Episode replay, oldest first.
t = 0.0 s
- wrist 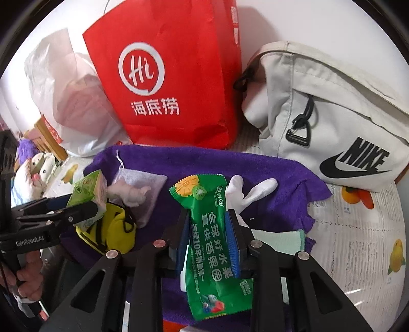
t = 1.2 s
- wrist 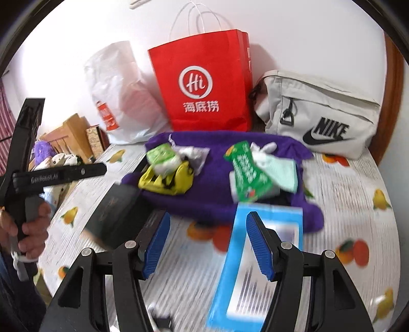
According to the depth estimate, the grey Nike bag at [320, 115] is 25.9 cm from the camera.
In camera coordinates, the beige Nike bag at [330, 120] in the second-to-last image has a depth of 13.5 cm.
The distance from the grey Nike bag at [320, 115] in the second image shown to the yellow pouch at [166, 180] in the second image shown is 35.4 cm.
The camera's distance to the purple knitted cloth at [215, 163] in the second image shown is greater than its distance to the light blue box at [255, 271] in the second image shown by 20.4 cm.
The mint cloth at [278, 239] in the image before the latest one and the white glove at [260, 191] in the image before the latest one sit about 7.3 cm from each other.
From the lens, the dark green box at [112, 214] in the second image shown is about 21.2 cm away.
